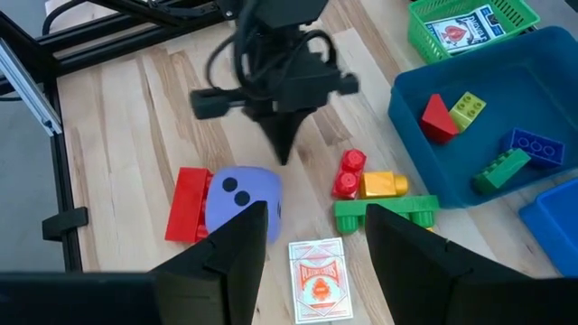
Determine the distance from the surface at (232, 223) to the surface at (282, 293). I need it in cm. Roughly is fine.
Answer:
Straight line: 31 centimetres.
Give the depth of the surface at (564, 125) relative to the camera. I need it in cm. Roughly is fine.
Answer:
It's about 42 centimetres away.
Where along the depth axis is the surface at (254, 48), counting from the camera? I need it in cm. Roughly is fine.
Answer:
26 centimetres, roughly.
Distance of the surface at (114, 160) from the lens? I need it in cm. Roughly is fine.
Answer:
Around 43 centimetres.
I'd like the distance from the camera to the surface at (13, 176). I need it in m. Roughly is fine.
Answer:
I'd say 1.35 metres.
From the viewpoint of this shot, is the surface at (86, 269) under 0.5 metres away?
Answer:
yes
